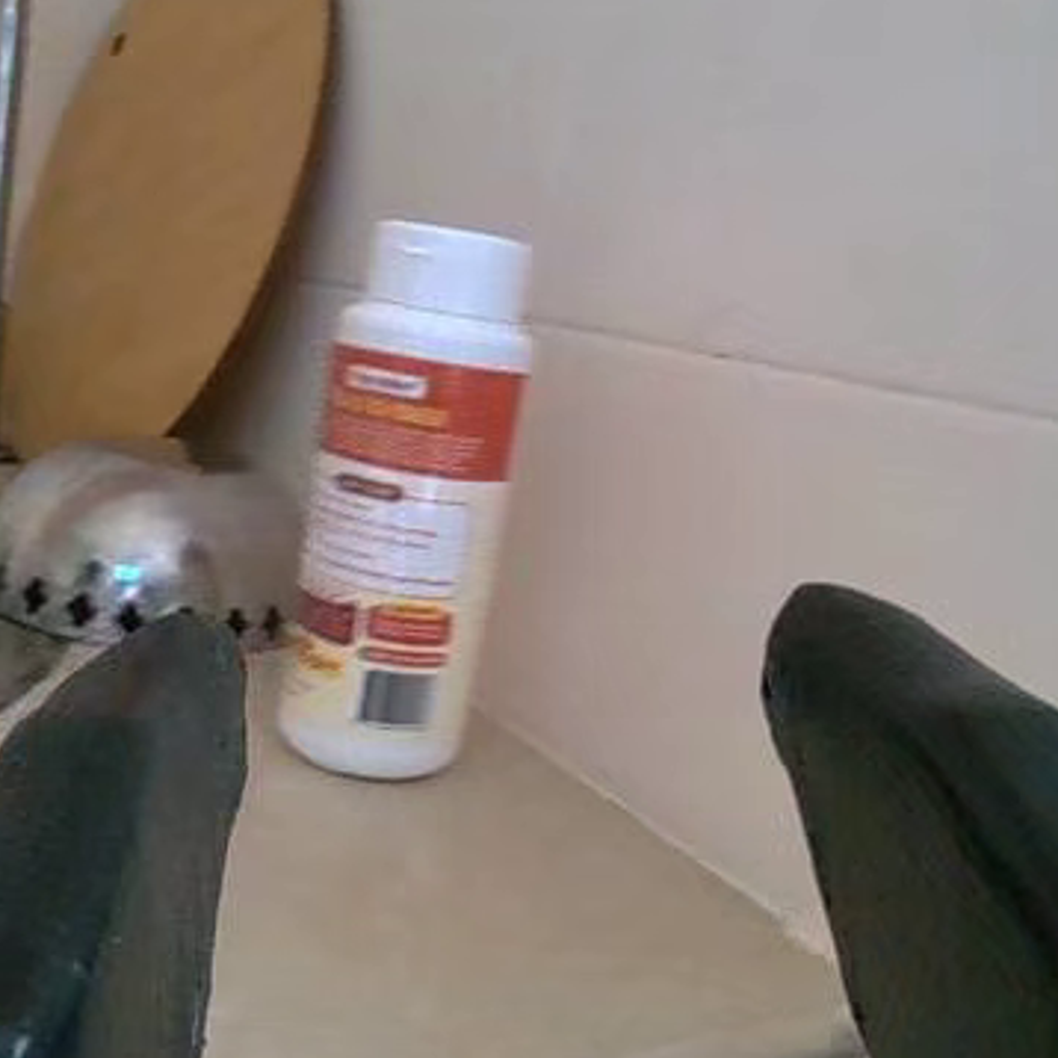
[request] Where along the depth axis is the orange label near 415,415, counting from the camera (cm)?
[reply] Roughly 29 centimeters
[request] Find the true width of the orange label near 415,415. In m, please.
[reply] Roughly 0.03 meters
